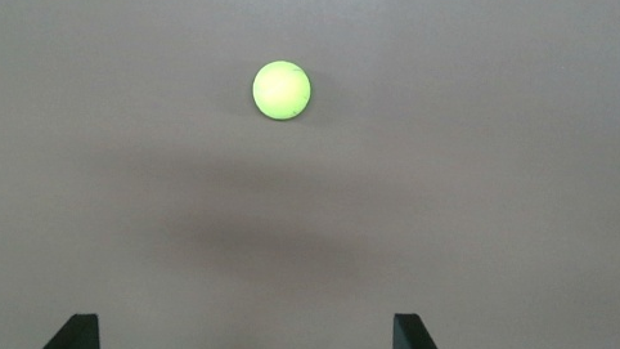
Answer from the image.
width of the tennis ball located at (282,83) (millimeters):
65
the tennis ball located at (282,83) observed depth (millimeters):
551
